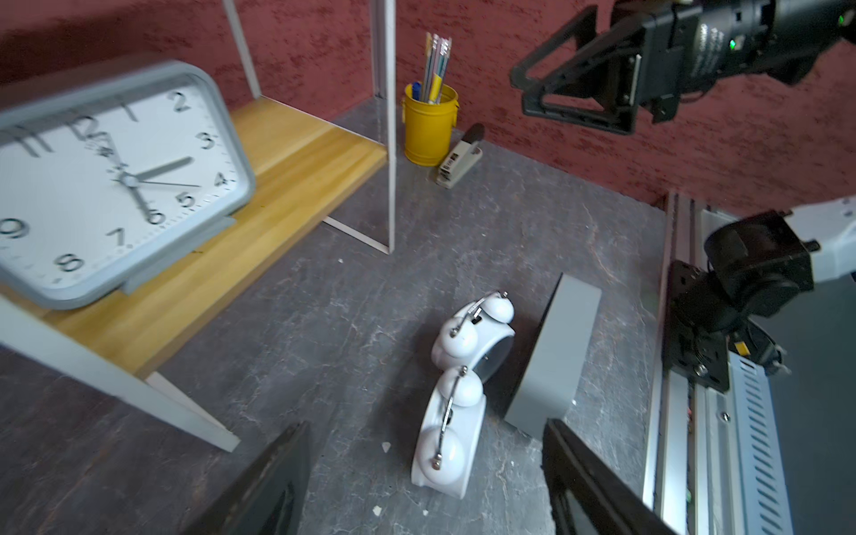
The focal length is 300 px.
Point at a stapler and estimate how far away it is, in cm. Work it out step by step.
Position in the image: (465, 154)
Opposite edges: (441, 185), (484, 130)
Span in the image = sqrt((484 - 441)**2 + (185 - 130)**2) = 70 px
Real span ~ 14.5 cm
Distance from the camera = focal length * real span / span in the image = 300 * 14.5 / 70 = 62.1 cm
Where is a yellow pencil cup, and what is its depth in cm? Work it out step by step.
Position in the image: (429, 121)
Opposite edges: (405, 125), (455, 126)
Span in the image = sqrt((455 - 405)**2 + (126 - 125)**2) = 50 px
Real span ~ 9.6 cm
Distance from the camera = focal length * real span / span in the image = 300 * 9.6 / 50 = 57.6 cm
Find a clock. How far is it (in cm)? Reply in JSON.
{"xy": [126, 173], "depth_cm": 18.8}
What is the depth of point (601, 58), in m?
0.20
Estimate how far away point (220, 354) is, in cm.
34.6
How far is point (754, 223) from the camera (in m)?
0.34
